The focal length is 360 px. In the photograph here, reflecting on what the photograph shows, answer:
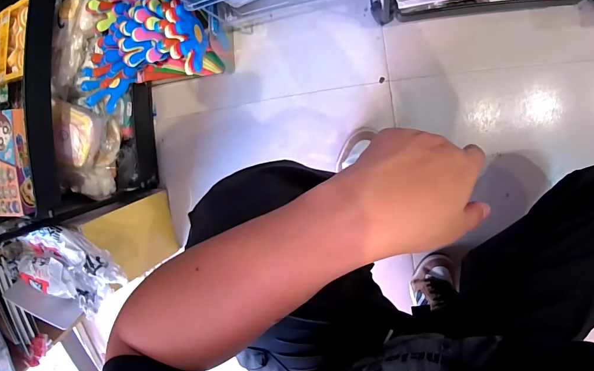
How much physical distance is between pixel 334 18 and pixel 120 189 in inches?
25.35

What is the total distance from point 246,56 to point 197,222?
1.818 ft

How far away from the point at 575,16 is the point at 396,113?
486 millimetres

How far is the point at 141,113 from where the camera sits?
31.38 inches

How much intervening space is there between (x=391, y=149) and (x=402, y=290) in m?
0.618

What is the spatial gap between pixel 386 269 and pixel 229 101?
52.7 cm

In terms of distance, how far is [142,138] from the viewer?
809 mm

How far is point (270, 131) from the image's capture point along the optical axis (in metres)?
0.809

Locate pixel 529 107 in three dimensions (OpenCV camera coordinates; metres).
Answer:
(0.494, -0.162, 0.648)

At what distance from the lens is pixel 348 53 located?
0.720m

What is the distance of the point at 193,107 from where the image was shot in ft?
2.728

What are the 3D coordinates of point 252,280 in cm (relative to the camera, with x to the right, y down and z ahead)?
(-2.9, 5.8, 21.7)

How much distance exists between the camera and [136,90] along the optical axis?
0.765 metres

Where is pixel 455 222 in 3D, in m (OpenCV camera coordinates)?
(0.104, 0.027, 0.224)

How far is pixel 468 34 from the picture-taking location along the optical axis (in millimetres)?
644

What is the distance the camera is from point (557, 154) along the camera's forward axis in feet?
2.146

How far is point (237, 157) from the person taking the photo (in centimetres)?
83.4

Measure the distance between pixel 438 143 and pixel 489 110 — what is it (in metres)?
0.526
